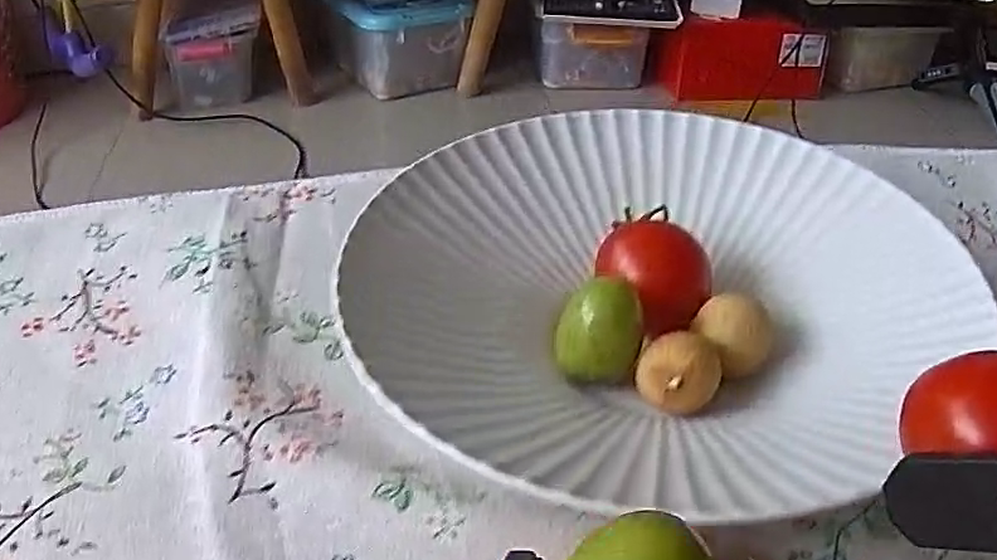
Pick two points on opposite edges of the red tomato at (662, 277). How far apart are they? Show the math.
Physical span: about 4.0 cm
Edges: (619, 223), (693, 316)
Span in the image = sqrt((693 - 619)^2 + (316 - 223)^2) = 119 px
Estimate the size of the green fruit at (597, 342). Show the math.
Physical span: about 3.4 cm
Edges: (597, 276), (597, 385)
Span in the image = 385 - 276 = 109 px
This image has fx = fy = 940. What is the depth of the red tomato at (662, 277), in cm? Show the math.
Distance = focal length * physical span / span in the image = 940 * 4.0 / 119 = 31.6 cm
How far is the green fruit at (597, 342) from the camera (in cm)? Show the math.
Distance = focal length * physical span / span in the image = 940 * 3.4 / 109 = 29.3 cm
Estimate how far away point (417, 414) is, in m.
0.236
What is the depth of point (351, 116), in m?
1.147
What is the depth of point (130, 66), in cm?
107.6
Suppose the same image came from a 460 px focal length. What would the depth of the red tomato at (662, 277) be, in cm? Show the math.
Distance = focal length * physical span / span in the image = 460 * 4.0 / 119 = 15.5 cm
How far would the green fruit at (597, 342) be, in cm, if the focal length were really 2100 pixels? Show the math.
Distance = focal length * physical span / span in the image = 2100 * 3.4 / 109 = 65.5 cm
